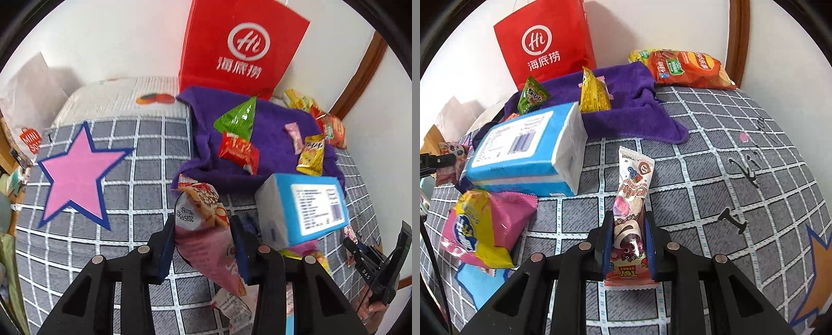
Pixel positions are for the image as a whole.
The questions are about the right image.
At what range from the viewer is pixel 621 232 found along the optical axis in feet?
0.340

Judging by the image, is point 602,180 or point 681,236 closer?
point 681,236

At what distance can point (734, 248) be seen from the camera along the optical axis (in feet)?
0.335

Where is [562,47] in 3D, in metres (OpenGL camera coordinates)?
(-0.153, 0.297, -0.255)

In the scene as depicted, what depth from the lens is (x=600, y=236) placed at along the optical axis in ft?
0.280

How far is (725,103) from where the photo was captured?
0.238 m

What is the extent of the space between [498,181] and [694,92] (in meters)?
0.344

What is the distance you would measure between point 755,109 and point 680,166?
0.252 m

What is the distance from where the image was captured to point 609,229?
95 millimetres

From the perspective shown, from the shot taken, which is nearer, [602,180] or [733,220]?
[733,220]

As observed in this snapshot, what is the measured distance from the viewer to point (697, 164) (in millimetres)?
157

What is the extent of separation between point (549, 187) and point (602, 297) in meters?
0.106

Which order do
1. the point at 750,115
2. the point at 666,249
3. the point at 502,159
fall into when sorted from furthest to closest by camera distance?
1. the point at 750,115
2. the point at 502,159
3. the point at 666,249

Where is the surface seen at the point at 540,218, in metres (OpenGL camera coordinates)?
(-0.089, -0.043, -0.138)

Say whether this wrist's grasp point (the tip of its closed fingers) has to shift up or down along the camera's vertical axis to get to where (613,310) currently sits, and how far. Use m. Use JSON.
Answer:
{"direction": "down", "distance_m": 0.063}

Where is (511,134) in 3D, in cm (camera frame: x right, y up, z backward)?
(-12.8, 4.5, -13.4)

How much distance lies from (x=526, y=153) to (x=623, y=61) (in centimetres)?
44.3

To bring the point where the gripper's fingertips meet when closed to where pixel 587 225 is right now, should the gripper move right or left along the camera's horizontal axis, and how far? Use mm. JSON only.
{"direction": "left", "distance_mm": 38}

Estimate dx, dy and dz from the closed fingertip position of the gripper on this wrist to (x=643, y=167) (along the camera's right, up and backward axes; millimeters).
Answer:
(11, 43, -8)

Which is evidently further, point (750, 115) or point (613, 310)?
point (750, 115)

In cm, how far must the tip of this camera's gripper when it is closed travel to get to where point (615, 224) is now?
2.4

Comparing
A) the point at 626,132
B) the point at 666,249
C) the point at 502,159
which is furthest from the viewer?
the point at 626,132

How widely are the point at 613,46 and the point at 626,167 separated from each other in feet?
1.444

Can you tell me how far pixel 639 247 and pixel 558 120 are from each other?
12.8 centimetres

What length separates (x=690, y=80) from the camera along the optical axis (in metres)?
0.259

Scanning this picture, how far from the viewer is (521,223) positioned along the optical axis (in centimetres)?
12.7

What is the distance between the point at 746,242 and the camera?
0.102 m
